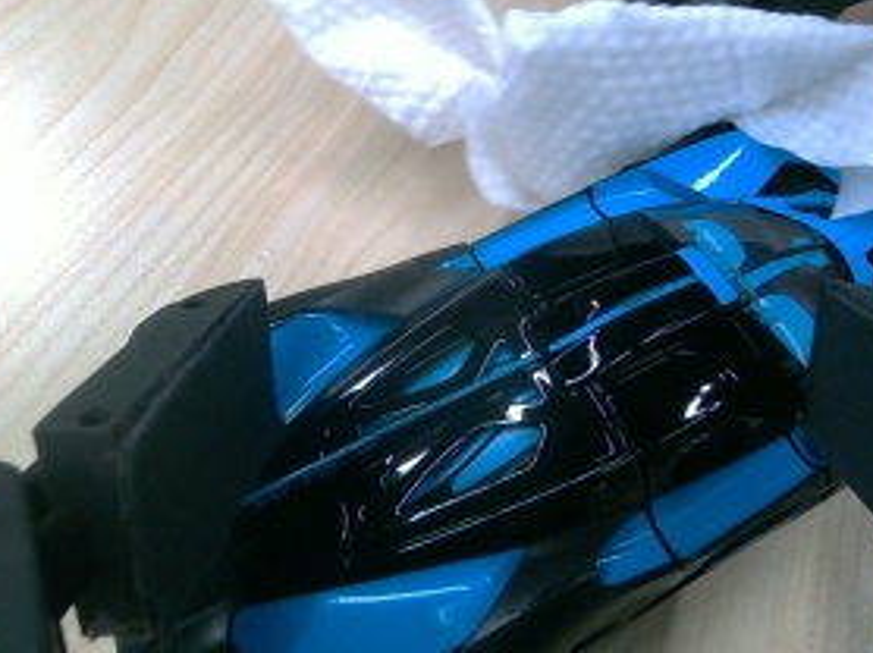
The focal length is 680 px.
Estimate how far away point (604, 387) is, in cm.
9.4
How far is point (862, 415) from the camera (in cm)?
7.8
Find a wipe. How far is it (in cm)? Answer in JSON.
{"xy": [569, 89], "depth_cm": 12.4}
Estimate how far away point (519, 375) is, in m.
0.095
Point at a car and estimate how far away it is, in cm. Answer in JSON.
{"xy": [541, 447], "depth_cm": 9.1}
